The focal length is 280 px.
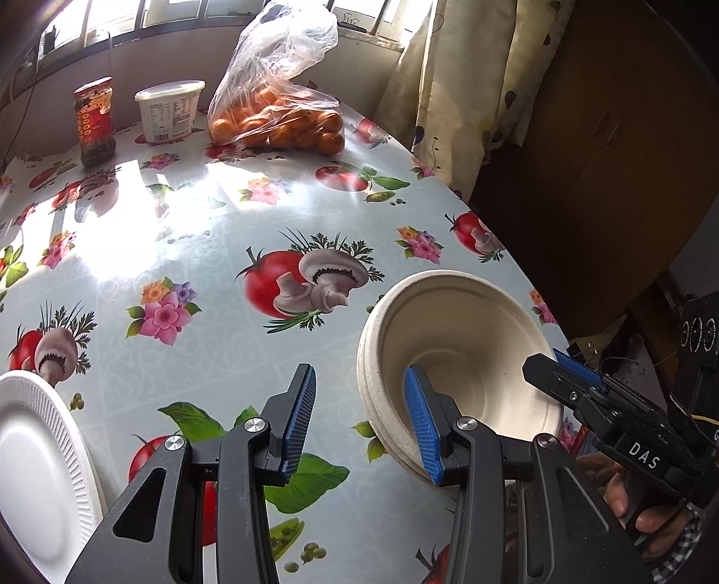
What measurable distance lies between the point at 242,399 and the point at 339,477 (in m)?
0.073

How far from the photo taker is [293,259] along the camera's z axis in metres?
0.223

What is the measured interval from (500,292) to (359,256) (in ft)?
0.415

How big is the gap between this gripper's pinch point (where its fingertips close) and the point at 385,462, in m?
0.067

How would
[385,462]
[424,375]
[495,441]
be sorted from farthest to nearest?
[385,462], [424,375], [495,441]

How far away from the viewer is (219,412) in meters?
0.137

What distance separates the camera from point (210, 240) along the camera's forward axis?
209 millimetres

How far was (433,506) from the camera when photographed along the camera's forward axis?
13.3 centimetres

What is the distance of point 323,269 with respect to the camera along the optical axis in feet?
0.737

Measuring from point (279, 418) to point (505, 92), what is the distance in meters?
0.953

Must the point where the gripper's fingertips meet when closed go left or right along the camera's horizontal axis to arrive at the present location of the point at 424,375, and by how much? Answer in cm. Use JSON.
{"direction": "right", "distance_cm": 2.8}

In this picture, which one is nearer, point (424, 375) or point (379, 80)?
point (424, 375)

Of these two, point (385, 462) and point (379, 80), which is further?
point (379, 80)

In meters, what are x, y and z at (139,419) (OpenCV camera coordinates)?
(-0.130, 0.071, 0.114)

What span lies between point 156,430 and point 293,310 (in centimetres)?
12.6

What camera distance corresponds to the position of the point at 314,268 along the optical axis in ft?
0.730

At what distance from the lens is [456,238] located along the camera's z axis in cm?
31.5

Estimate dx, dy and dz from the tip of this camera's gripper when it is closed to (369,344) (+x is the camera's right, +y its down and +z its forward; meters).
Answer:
(0.006, -0.013, 0.004)

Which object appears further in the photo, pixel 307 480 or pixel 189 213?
pixel 189 213

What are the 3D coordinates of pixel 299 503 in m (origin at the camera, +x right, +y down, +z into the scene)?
(-0.031, 0.111, 0.119)

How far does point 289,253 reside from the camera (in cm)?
22.5

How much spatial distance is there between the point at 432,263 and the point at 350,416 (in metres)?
0.175

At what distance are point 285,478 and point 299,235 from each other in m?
0.210

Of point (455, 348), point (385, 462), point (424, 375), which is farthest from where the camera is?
point (455, 348)

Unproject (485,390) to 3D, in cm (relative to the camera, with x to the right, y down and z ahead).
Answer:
(9.2, 6.4, 17.6)

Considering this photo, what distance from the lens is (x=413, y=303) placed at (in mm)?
166

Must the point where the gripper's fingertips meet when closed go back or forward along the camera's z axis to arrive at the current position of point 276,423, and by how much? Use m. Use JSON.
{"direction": "back", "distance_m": 0.051}
